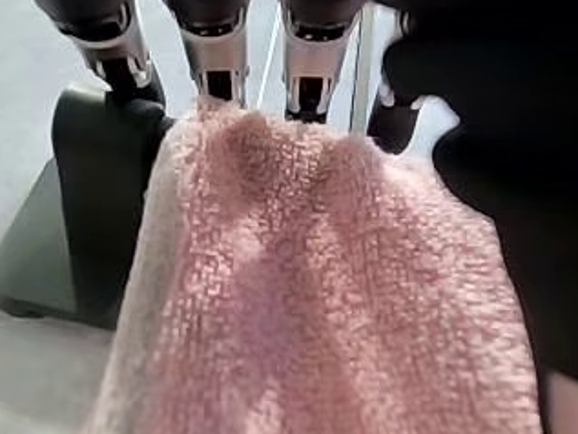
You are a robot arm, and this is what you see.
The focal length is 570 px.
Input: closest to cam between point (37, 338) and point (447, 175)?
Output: Point (447, 175).
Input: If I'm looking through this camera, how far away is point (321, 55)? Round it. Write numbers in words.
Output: Fifteen centimetres.
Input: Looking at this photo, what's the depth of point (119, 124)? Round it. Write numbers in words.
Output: Sixteen centimetres.
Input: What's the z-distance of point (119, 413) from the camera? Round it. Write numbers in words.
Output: Fifteen centimetres.
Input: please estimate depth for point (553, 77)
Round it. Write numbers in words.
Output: Five centimetres.
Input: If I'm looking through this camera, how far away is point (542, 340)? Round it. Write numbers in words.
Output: Seven centimetres.
